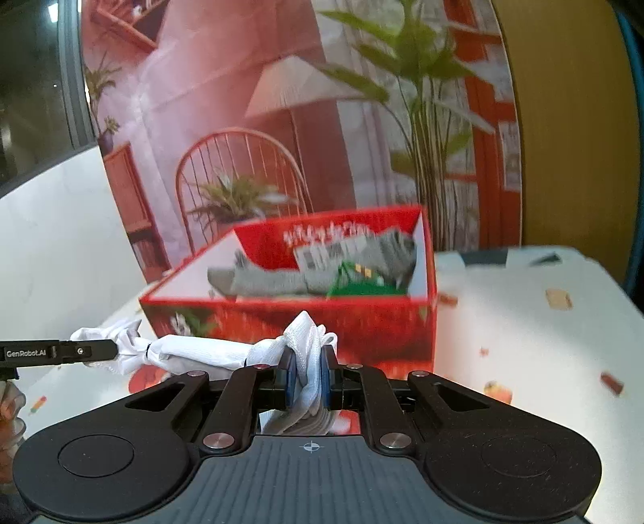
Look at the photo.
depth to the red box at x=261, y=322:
0.25 metres.
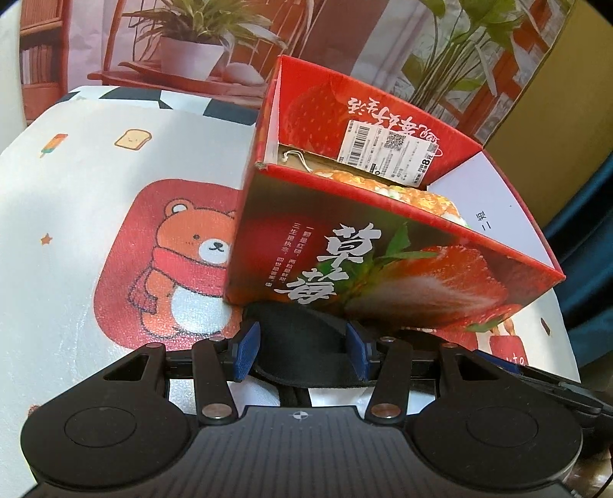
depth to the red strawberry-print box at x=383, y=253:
0.15 metres.
